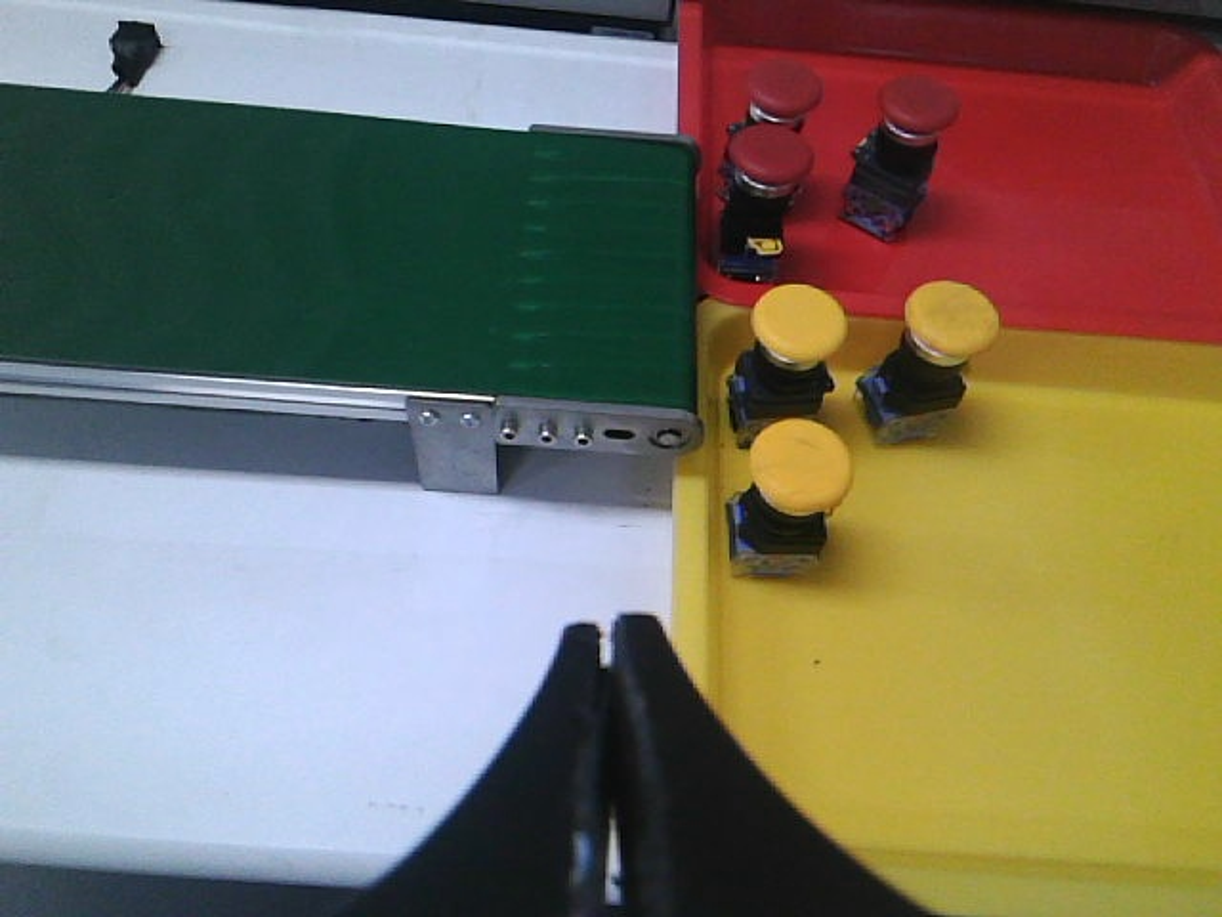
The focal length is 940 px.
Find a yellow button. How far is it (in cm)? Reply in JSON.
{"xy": [799, 459], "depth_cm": 33.8}
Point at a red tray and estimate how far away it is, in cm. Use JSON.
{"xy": [1075, 201], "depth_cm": 52.8}
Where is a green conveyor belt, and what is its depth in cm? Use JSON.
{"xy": [184, 237], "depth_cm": 38.5}
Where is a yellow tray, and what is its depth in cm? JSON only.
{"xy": [982, 696], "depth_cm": 37.1}
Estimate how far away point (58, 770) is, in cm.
33.9
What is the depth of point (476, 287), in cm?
38.2
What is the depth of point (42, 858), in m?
0.326
